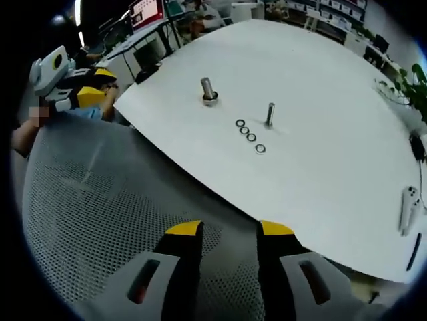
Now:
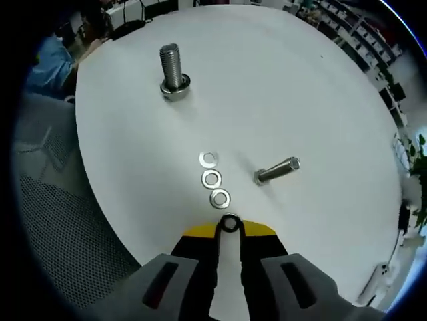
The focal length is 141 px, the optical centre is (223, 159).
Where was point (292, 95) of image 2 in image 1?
[273, 84]
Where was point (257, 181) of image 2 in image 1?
[267, 127]
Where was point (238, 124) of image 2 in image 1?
[248, 106]
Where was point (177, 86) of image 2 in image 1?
[212, 98]
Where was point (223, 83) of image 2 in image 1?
[233, 90]
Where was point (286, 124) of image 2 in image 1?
[273, 98]
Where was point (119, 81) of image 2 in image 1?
[170, 105]
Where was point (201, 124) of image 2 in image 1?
[231, 111]
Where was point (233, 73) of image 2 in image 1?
[236, 84]
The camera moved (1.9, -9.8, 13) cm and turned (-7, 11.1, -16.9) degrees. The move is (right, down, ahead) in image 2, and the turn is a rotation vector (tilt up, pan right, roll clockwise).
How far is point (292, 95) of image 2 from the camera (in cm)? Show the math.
Same point in image 1: (273, 84)
Lens distortion: too large to triangulate
Depth by eye ~ 18.1 cm
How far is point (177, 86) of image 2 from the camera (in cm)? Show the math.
Same point in image 1: (212, 98)
Lens distortion: too large to triangulate
Depth by eye ~ 13.6 cm
